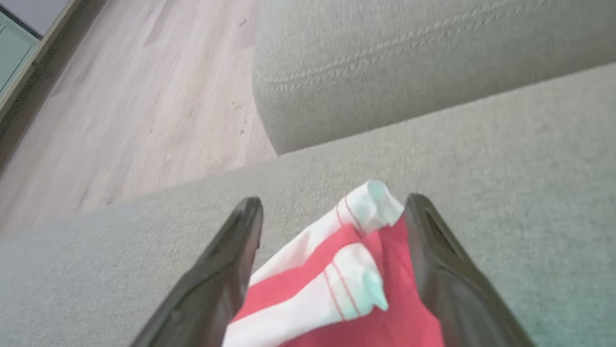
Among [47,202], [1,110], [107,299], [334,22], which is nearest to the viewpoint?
[107,299]

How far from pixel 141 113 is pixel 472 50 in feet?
4.01

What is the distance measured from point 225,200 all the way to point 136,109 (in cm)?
123.0

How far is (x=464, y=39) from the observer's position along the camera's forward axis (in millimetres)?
261

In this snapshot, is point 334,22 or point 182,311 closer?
point 182,311

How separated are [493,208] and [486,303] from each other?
2.94 inches

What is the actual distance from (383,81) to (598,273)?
223mm

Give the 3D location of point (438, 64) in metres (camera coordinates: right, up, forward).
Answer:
(0.101, 0.084, 0.275)

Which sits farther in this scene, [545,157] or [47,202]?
[47,202]

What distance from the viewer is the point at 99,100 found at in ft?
5.05

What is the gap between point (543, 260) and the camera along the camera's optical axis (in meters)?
0.11

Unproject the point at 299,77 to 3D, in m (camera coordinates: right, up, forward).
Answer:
(-0.008, 0.085, 0.323)

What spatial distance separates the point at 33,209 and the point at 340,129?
1.46 metres

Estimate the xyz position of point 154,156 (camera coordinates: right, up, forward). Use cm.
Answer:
(-44.4, 4.9, 108.4)

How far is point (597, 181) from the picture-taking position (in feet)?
0.38

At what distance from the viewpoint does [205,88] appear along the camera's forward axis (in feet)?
3.68

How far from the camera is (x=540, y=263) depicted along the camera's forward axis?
11.1 cm

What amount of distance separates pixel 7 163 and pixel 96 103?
62.2 centimetres

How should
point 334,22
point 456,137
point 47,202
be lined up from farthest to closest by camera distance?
point 47,202
point 334,22
point 456,137

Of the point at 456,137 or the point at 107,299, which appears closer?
the point at 456,137

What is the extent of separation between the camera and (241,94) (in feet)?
3.30

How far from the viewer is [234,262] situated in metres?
0.08

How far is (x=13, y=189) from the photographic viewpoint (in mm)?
1550
